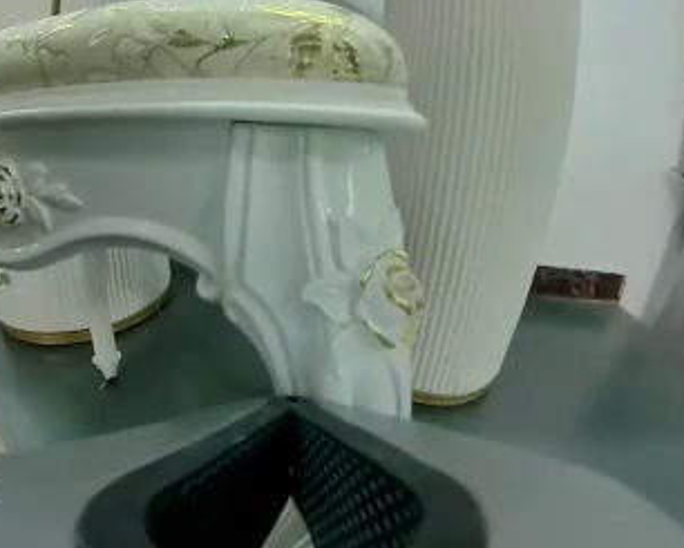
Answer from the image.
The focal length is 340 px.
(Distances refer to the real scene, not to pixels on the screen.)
| Euclidean distance the point at (x=573, y=14) to the point at (x=495, y=282) | 14.5 inches. |
| closest to lens, the point at (x=495, y=282) or the point at (x=573, y=227) | The point at (x=495, y=282). |
| camera depth of the point at (x=135, y=282) | 20.8 inches. |
| the point at (x=573, y=14) distance from viewpoint | 12.8 inches. |
